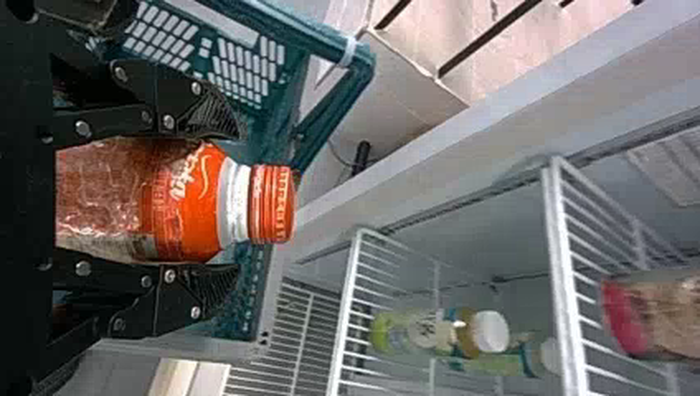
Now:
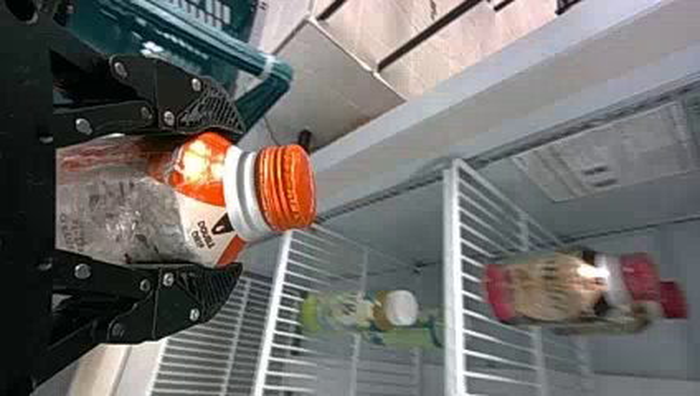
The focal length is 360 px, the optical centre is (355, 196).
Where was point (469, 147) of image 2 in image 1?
[568, 144]
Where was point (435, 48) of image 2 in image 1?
[498, 50]
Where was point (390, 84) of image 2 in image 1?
[452, 90]
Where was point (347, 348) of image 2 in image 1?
[421, 373]
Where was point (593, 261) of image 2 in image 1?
out of view
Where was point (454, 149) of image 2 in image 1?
[552, 145]
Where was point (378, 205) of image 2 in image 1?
[455, 214]
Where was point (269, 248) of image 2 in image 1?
[335, 261]
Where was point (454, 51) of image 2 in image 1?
[519, 52]
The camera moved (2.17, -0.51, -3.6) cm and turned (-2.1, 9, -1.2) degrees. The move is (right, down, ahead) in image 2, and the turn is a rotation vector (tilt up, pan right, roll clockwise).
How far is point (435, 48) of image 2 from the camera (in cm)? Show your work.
Same point in image 1: (498, 50)
Lens distortion: small
Without the rotation = (498, 50) rotated by (2.1, -9, 1.2) degrees = (441, 44)
Disparity in x = 441 - 435 = 6 px, too small to triangulate
Estimated depth ≈ 168.4 cm
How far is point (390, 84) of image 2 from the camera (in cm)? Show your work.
Same point in image 1: (452, 90)
Lens distortion: small
Without the rotation = (452, 90) rotated by (2.1, -9, 1.2) degrees = (396, 80)
Disparity in x = 396 - 390 = 6 px, too small to triangulate
Estimated depth ≈ 134.9 cm
